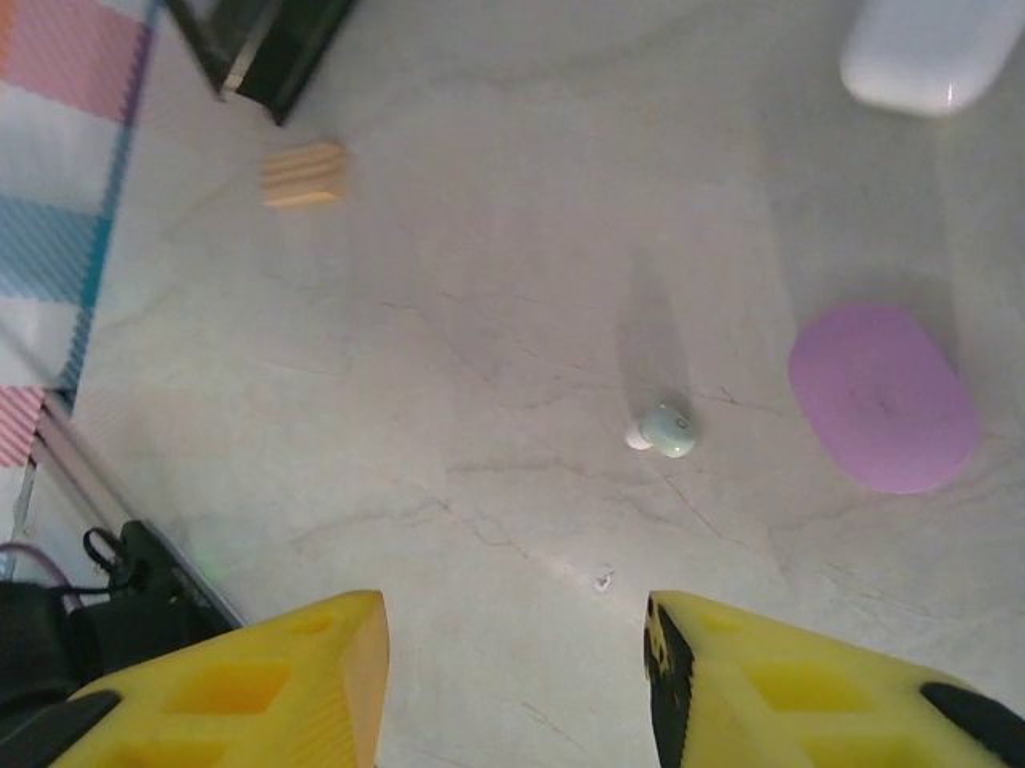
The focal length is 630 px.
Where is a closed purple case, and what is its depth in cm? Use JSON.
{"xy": [881, 397], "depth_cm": 18.4}
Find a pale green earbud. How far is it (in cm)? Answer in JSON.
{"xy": [663, 429], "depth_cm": 24.6}
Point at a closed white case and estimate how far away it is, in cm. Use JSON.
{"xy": [929, 48], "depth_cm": 18.5}
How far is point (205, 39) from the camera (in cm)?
38.0
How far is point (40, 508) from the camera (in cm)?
60.5
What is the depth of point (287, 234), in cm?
39.3
